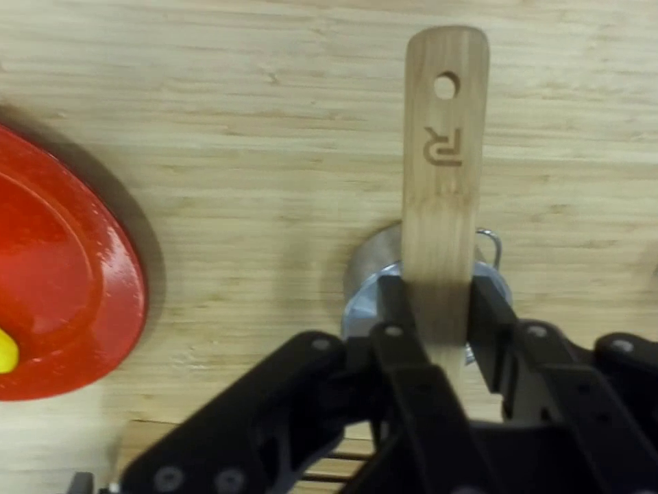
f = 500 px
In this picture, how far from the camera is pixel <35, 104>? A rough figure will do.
0.31 m.
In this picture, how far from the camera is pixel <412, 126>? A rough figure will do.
0.15 m.
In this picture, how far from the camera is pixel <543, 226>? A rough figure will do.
0.38 m.
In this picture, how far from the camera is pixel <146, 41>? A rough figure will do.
0.29 m.
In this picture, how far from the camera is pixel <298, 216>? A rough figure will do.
0.37 m.
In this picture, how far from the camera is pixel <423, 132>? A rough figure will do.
0.15 m.
